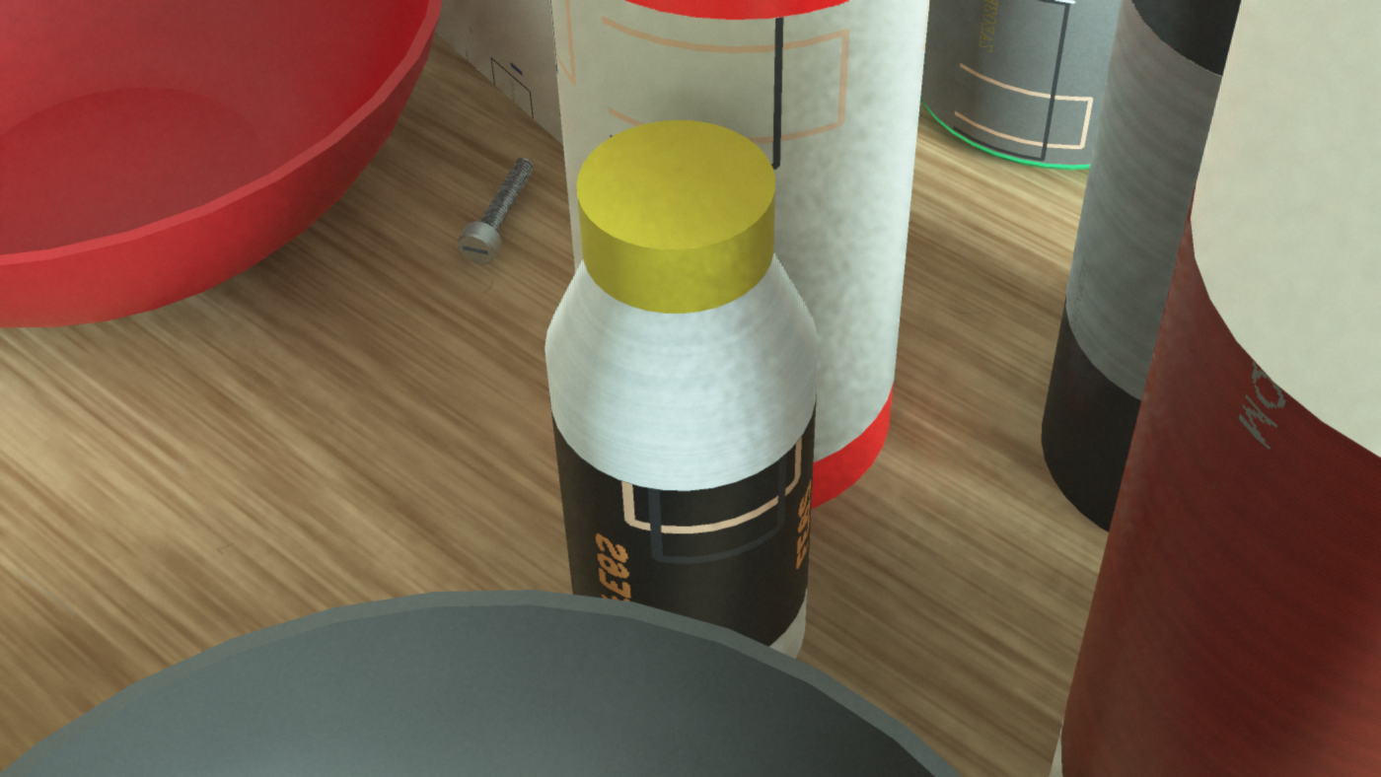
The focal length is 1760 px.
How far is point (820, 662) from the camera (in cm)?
33.9
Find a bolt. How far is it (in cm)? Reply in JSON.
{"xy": [485, 232], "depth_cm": 41.3}
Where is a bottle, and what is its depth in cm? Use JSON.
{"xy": [686, 387], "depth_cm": 27.1}
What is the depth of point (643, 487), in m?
0.283
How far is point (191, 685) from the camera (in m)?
0.272
